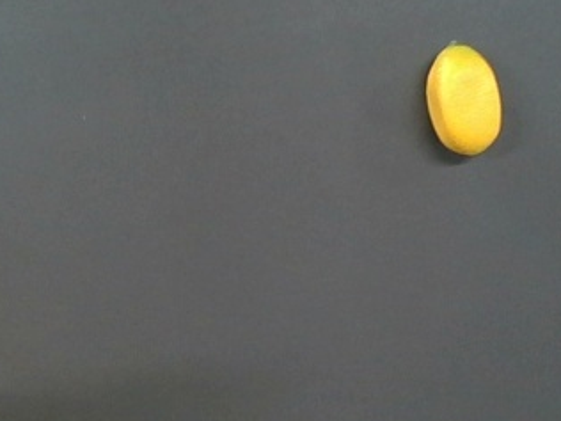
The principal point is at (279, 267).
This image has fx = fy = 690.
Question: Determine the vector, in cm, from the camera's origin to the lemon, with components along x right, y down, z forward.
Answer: (13.7, -12.8, 51.2)

